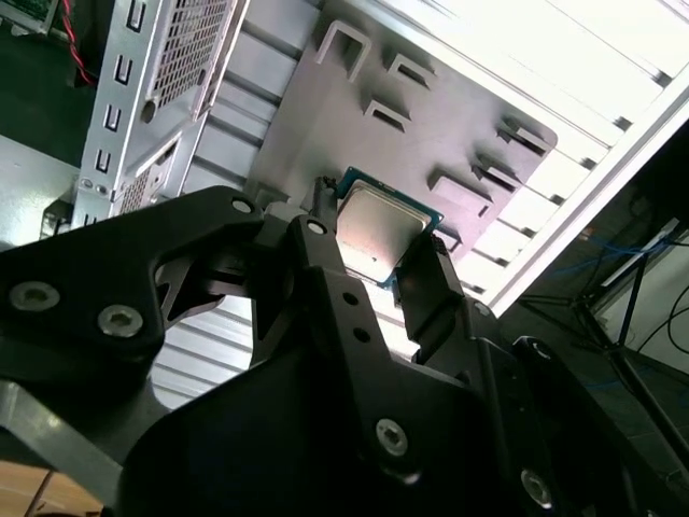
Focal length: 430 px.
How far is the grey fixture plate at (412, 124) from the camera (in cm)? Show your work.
True size ≈ 21.5 cm
Edge pixels: (286, 92), (509, 200)
Size in pixels = √((509 − 286)² + (200 − 92)²) = 248 px
Distance = focal length × true size / size in pixels = 430 × 21.5 / 248 = 37.3 cm
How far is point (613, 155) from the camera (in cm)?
36.7
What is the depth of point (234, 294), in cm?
10.9
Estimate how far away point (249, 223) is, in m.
0.104
